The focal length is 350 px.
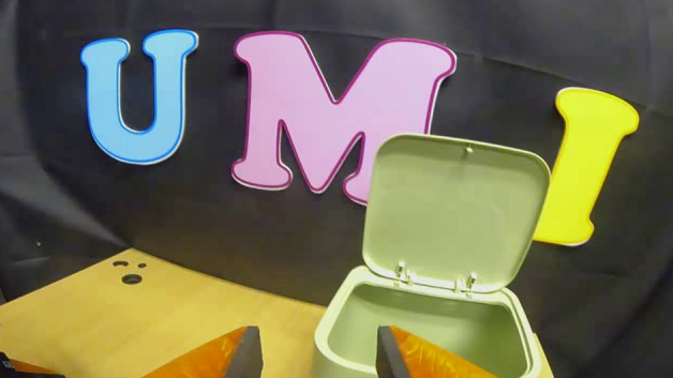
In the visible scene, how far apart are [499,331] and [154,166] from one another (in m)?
0.687

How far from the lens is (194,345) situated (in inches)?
20.83

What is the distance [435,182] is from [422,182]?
0.53 inches

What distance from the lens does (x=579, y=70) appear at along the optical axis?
0.399 m

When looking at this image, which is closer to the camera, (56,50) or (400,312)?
(400,312)

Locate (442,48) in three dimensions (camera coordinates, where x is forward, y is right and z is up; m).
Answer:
(0.446, 0.155, 0.230)

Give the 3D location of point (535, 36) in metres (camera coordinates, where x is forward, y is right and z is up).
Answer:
(0.404, 0.299, 0.255)

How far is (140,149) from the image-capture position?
2.023 feet

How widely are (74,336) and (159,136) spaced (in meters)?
0.482

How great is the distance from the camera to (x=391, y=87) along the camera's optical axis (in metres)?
0.483

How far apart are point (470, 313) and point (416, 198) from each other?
185 millimetres

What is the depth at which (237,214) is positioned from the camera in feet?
2.116

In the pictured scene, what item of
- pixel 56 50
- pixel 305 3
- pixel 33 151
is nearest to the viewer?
pixel 305 3

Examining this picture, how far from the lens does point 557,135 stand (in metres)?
0.442

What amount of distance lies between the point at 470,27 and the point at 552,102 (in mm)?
174

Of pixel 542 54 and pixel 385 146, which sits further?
pixel 542 54

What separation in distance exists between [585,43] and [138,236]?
3.431 feet

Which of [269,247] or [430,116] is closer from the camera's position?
[430,116]

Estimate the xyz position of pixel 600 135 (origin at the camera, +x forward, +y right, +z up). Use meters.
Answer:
(0.416, 0.414, 0.093)

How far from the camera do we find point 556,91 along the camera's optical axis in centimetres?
42.1

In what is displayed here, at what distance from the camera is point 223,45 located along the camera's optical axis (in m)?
0.519

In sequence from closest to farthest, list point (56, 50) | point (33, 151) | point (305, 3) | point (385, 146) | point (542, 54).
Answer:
point (385, 146) < point (542, 54) < point (305, 3) < point (56, 50) < point (33, 151)

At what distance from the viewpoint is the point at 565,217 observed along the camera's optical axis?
1.572 ft
